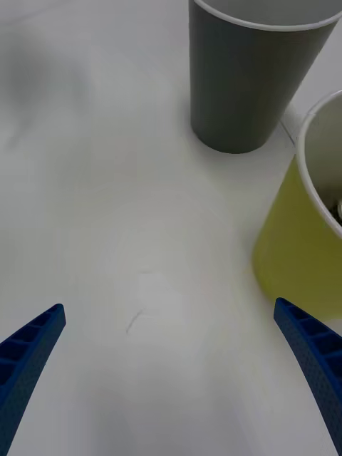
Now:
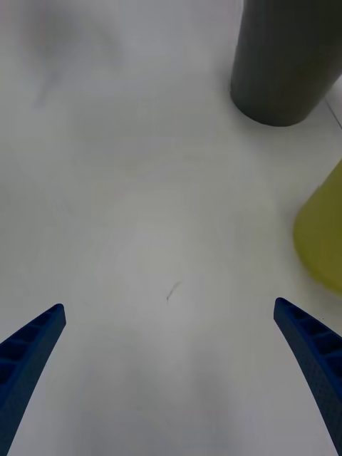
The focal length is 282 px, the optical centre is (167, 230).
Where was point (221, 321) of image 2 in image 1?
[181, 348]
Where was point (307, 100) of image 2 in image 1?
[259, 129]
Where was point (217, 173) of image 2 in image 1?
[179, 203]
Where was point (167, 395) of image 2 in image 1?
[128, 423]
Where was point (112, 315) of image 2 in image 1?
[77, 348]
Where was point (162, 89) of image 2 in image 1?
[128, 125]
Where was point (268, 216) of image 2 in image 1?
[227, 242]
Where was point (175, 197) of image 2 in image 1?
[138, 229]
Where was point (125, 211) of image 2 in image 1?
[90, 246]
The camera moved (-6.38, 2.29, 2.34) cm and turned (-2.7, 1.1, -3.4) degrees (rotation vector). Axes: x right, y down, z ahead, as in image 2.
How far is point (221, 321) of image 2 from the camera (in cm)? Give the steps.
Same point in image 1: (181, 348)
Lens distortion: small
Without the rotation = (181, 348) rotated by (2.7, -1.1, 3.4) degrees = (169, 333)
Disparity in x = 169 - 221 = -52 px
Pixels from centre = 169 - 167 = 2 px
Depth = (focal length * move right - pixels from centre * move ahead) / disparity = (282 * (-6.38) - 2 * 2.34) / (-52) = (-1799.16 - 4.68) / (-52) = -1803.84 / (-52) = 34.7 cm
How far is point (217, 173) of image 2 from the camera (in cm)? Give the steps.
Same point in image 1: (179, 203)
Lens distortion: small
Without the rotation = (179, 203) rotated by (2.7, -1.1, 3.4) degrees = (176, 190)
Disparity in x = 176 - 217 = -41 px
Pixels from centre = 176 - 167 = 9 px
Depth = (focal length * move right - pixels from centre * move ahead) / disparity = (282 * (-6.38) - 9 * 2.34) / (-41) = (-1799.16 - 21.06) / (-41) = -1820.22 / (-41) = 44.4 cm
